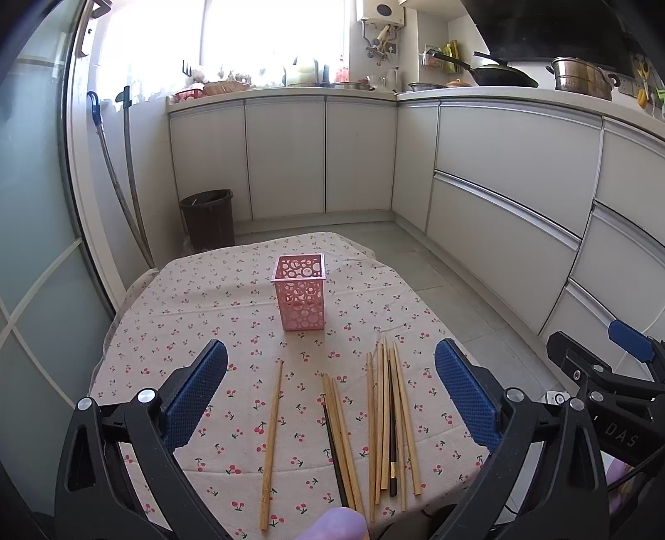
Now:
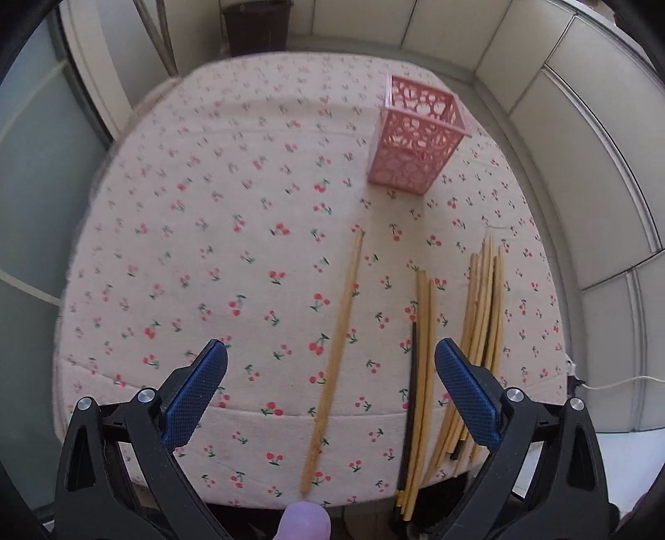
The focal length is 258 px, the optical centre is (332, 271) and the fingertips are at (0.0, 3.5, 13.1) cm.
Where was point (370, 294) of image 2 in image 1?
[291, 395]
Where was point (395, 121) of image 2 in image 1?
[281, 288]
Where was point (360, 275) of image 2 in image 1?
[283, 386]
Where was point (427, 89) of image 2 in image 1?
[303, 258]
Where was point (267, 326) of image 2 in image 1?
[226, 420]
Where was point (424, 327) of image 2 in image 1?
[333, 408]
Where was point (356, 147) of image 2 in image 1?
[276, 311]
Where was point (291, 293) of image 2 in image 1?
[240, 401]
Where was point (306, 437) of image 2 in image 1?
[258, 488]
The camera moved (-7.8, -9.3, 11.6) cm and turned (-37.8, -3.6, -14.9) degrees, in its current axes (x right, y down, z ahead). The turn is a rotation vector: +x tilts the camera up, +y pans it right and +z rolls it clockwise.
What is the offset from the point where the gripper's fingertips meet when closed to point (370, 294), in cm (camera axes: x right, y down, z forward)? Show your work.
Match in image 1: (291, 395)
Lens distortion: too large to triangulate
Depth by eye ~ 22.1 cm
Right of the camera = (x - centre x) * depth / focal length = (370 - 332) * 22.1 / 258 = 3.3 cm
Down from the camera = (y - centre y) * depth / focal length = (294 - 271) * 22.1 / 258 = 2.0 cm
From the fingertips = (right, down, depth) - fingertips = (3.3, 2.0, 22.1) - (0.0, 3.5, 13.1) = (3.3, -1.5, 9.0) cm
Between the fingers? no
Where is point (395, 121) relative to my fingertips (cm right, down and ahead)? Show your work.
Match in image 1: (281, 288)
Lens distortion: too large to triangulate
Depth by eye ~ 18.1 cm
Right of the camera ~ 5.2 cm
Down from the camera ~ -12.3 cm
From the fingertips = (right, down, depth) - fingertips = (5.2, -12.3, 18.1) - (0.0, 3.5, 13.1) = (5.2, -15.8, 5.0) cm
Between the fingers? no
